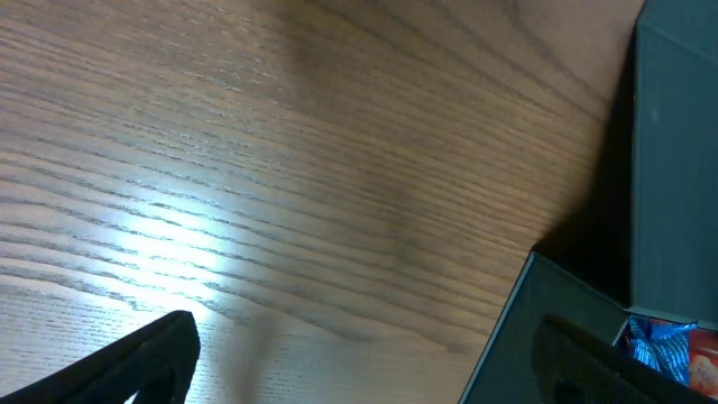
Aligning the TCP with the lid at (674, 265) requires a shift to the right.
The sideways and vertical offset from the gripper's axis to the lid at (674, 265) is 18.0 centimetres right and 5.1 centimetres down.
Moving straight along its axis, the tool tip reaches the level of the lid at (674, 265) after 10.0 centimetres.
